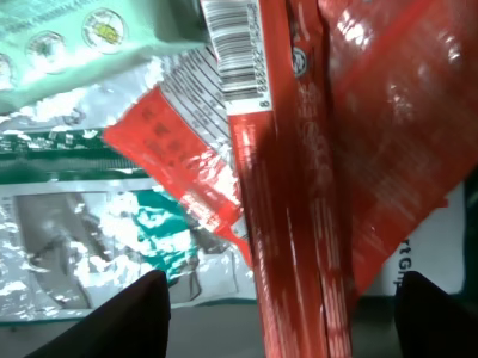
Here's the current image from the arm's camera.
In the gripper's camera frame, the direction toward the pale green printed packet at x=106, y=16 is up.
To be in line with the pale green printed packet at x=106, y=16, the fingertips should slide 5.1 centimetres left.
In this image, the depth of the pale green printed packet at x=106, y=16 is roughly 11.6 centimetres.
